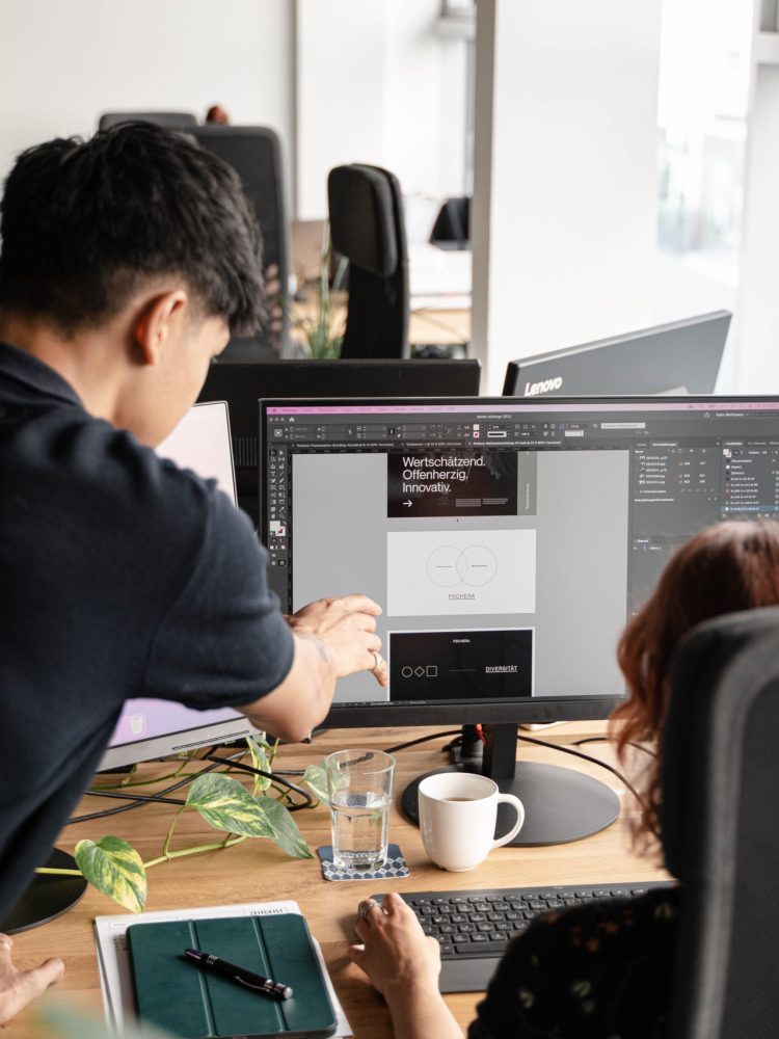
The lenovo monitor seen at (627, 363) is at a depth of 2.6 metres.
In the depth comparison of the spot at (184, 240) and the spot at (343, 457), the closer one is the spot at (184, 240).
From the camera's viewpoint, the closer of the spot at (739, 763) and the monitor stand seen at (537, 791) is the spot at (739, 763).
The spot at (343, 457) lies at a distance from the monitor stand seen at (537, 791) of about 0.5 metres.
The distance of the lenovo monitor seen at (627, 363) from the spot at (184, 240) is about 0.9 metres.
